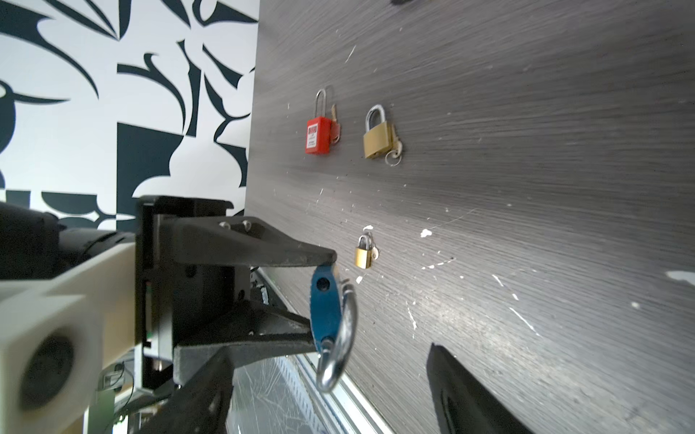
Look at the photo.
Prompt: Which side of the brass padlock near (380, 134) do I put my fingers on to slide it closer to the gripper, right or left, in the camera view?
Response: Right

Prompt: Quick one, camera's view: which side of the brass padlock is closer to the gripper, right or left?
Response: Left

